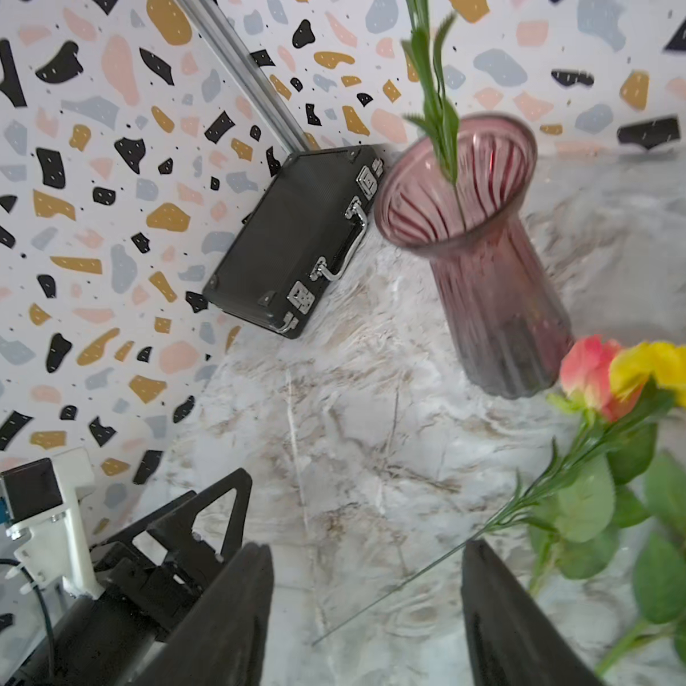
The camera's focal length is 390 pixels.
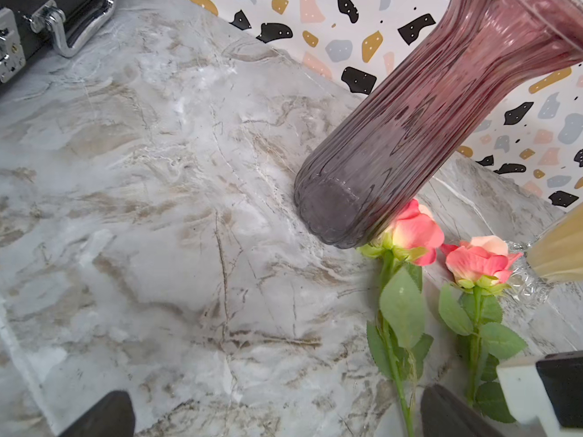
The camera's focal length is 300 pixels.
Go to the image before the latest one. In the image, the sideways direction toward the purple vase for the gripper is right.
